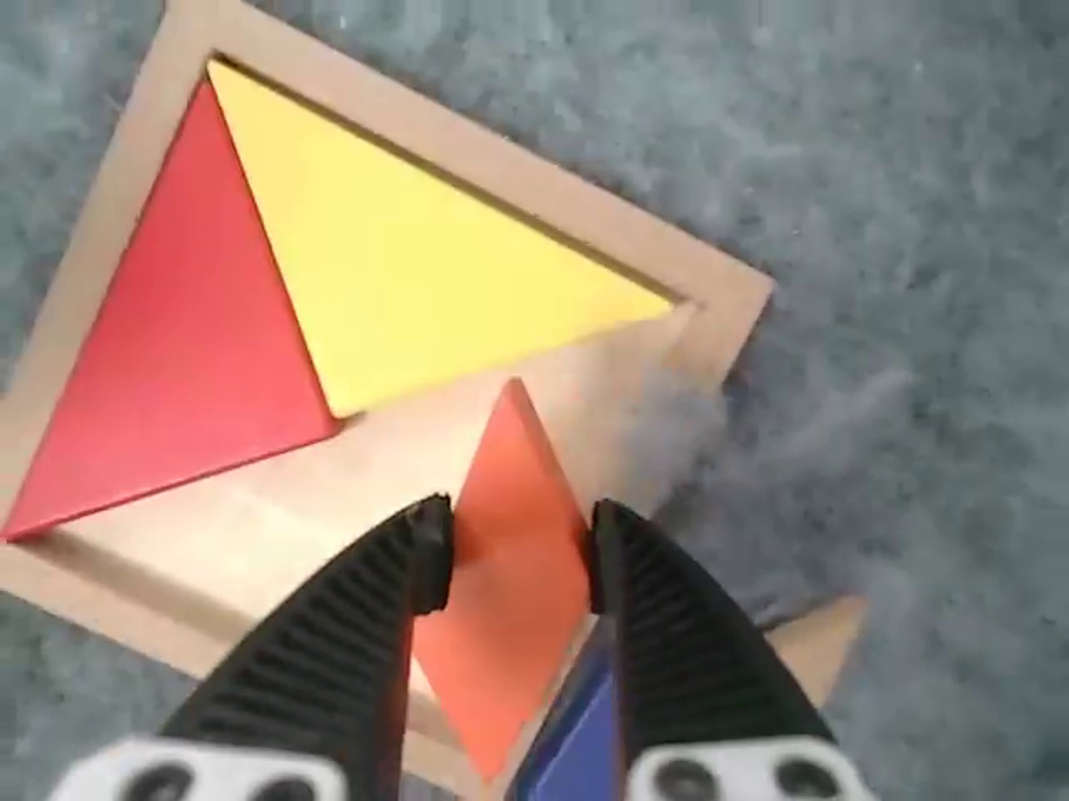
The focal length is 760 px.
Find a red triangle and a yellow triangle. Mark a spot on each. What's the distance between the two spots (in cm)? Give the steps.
Red triangle: at (194, 382), depth ≈ 14.3 cm
Yellow triangle: at (421, 287), depth ≈ 14.1 cm
Difference across the image ≈ 4.6 cm
Depth difference = 14.3 - 14.1 = 0.2 cm
Total distance = √(difference across the image² + depth difference²) = √(4.6² + 0.2²) = 4.6 cm
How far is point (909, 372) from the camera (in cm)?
15.5
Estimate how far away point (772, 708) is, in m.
0.084
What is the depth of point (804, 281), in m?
0.153
